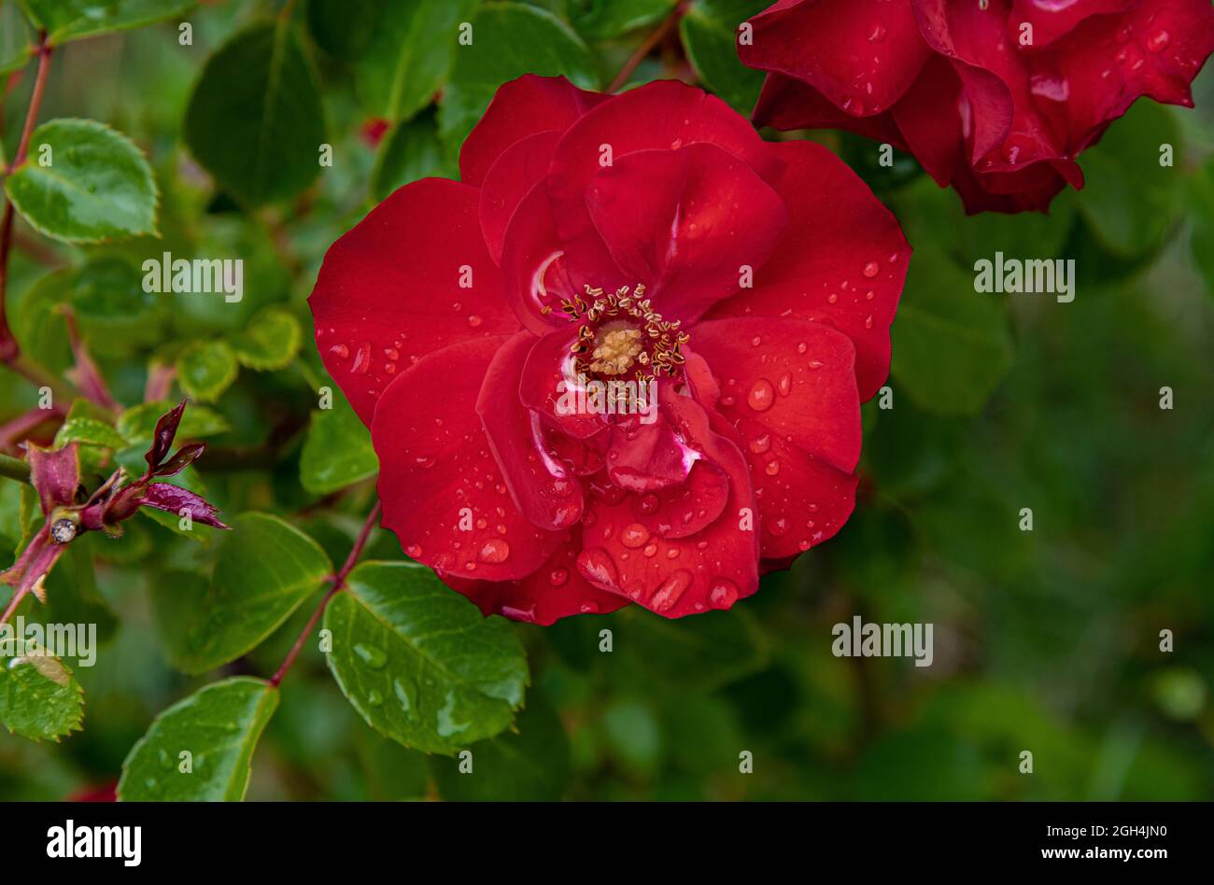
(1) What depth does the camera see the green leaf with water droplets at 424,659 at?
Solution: Approximately 22.2 cm.
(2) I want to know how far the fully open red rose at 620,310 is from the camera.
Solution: Approximately 21.8 cm.
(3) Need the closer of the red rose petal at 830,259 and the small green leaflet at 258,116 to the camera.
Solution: The red rose petal.
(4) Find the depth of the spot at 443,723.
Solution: Approximately 21.8 cm.
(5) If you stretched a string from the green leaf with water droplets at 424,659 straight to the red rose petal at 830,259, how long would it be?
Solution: Approximately 8.1 cm.
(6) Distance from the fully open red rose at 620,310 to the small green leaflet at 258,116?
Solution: Approximately 8.3 cm.
